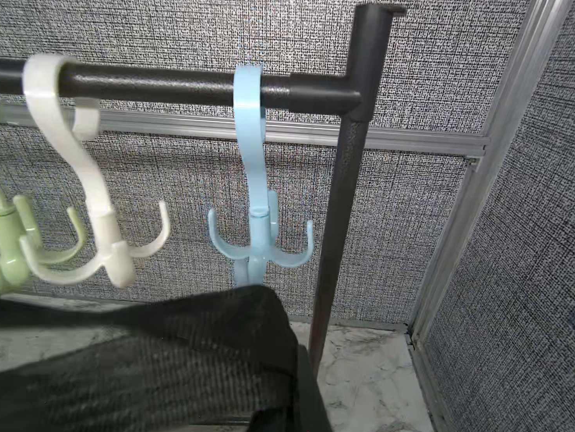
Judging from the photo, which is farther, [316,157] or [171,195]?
[171,195]

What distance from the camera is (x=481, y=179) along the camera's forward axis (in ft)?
1.560

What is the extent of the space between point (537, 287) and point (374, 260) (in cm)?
28.8

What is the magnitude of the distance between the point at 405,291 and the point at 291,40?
0.580m

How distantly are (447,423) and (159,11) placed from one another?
899 millimetres

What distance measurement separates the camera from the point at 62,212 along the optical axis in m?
0.641

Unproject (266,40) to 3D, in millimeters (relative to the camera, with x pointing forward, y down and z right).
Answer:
(419, -263, -34)

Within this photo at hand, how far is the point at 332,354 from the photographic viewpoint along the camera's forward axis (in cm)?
63.7

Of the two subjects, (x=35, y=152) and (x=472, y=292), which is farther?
(x=35, y=152)

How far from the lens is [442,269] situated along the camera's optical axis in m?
0.583

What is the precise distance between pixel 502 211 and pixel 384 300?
333 mm

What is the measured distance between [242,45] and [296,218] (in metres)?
0.324

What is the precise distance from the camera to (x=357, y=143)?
0.479 feet

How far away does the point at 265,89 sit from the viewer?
13.6 cm

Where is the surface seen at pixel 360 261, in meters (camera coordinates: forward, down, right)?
(0.627, 0.101, 0.177)

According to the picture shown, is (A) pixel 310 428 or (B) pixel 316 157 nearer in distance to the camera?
(A) pixel 310 428

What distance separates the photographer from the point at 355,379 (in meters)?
0.591

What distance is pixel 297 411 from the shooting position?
67mm

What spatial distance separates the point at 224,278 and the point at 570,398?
2.122ft

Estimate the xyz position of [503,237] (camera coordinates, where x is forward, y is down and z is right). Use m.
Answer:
(0.448, 0.034, 0.375)

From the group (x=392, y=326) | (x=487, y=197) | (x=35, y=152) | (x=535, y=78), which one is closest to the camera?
(x=535, y=78)

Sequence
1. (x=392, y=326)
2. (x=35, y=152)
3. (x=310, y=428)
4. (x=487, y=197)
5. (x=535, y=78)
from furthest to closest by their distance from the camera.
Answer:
(x=392, y=326)
(x=35, y=152)
(x=487, y=197)
(x=535, y=78)
(x=310, y=428)

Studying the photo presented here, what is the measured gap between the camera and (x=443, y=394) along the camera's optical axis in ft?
1.952
